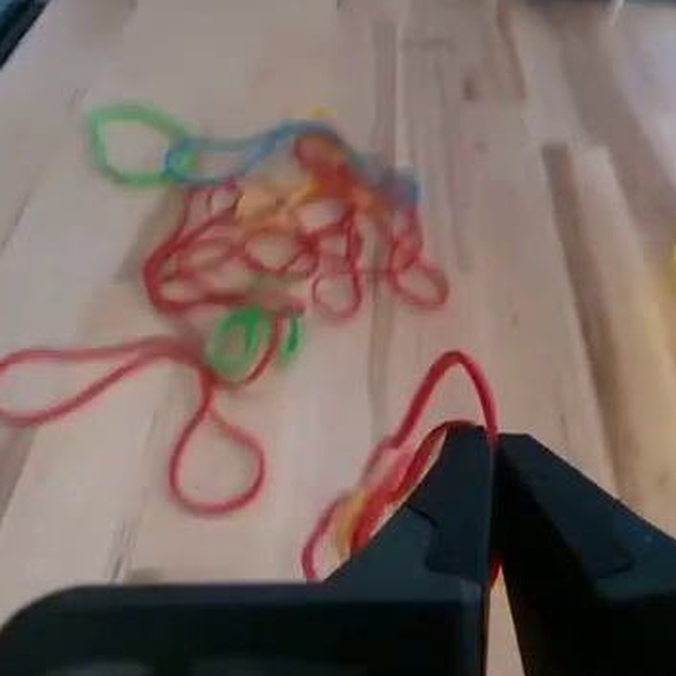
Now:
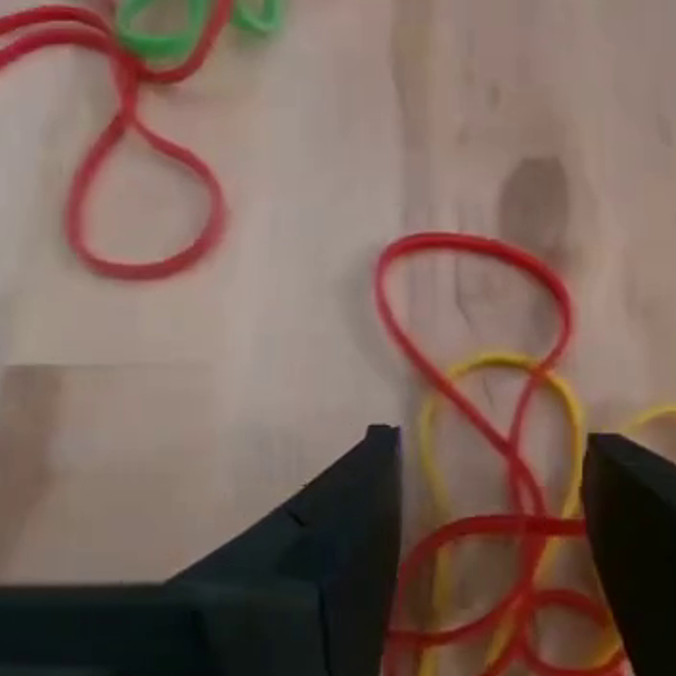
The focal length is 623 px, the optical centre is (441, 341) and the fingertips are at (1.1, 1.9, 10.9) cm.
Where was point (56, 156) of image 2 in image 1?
[161, 432]
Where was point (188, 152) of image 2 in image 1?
[243, 430]
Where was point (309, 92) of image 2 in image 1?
[318, 392]
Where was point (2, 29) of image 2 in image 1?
[127, 349]
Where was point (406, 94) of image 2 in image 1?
[376, 389]
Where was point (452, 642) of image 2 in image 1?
out of view
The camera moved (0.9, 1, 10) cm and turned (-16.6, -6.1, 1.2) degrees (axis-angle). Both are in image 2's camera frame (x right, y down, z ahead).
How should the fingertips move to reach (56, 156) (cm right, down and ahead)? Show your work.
Match in image 1: (161, 432)
Lens distortion: small
Without the rotation = (161, 432) rotated by (16.6, 6.1, -1.2) degrees = (238, 255)
Disparity in x = 238 − 56 = 182 px
Pixels from centre = 238 − 441 = -203 px
Depth = (focal length × move right − pixels from centre × move ahead) ÷ disparity = (623 × 0.9 − (-203) × 10) ÷ 182 = (560.7 − (-2030)) ÷ 182 = 2590.7 ÷ 182 = 14.2 cm
Right of the camera = (x − centre x) × depth ÷ focal length = (56 − 441) × 14.2 ÷ 623 = -8.8 cm
Down from the camera = (y − centre y) × depth ÷ focal length = (156 − 341) × 14.2 ÷ 623 = -4.2 cm
Offset = (right, down, depth) − fingertips = (-8.8, -4.2, 14.2) − (1.1, 1.9, 10.9) = (-9.9, -6.1, 3.3) cm
Between the fingers? no
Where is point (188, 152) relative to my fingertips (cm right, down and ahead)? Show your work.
Match in image 1: (243, 430)
Lens distortion: small
Without the rotation = (243, 430) rotated by (16.6, 6.1, -1.2) degrees = (314, 251)
Disparity in x = 314 − 188 = 126 px
Pixels from centre = 314 − 441 = -127 px
Depth = (focal length × move right − pixels from centre × move ahead) ÷ disparity = (623 × 0.9 − (-127) × 10) ÷ 126 = (560.7 − (-1270)) ÷ 126 = 1830.7 ÷ 126 = 14.5 cm
Right of the camera = (x − centre x) × depth ÷ focal length = (188 − 441) × 14.5 ÷ 623 = -5.9 cm
Down from the camera = (y − centre y) × depth ÷ focal length = (152 − 341) × 14.5 ÷ 623 = -4.4 cm
Offset = (right, down, depth) − fingertips = (-5.9, -4.4, 14.5) − (1.1, 1.9, 10.9) = (-7.0, -6.3, 3.6) cm
Between the fingers? no
